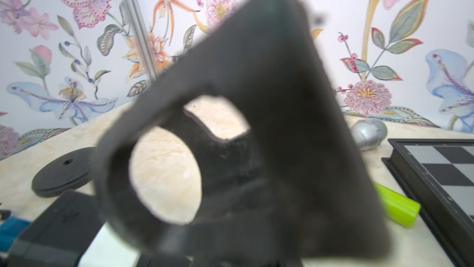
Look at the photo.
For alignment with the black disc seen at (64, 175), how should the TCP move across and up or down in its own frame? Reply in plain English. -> To center the black disc seen at (64, 175) on the tool axis, the gripper moves 32 cm left and 13 cm down.
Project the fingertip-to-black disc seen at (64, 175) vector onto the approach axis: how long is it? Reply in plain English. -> 19 cm or so.
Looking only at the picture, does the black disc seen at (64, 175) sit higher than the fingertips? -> Yes.
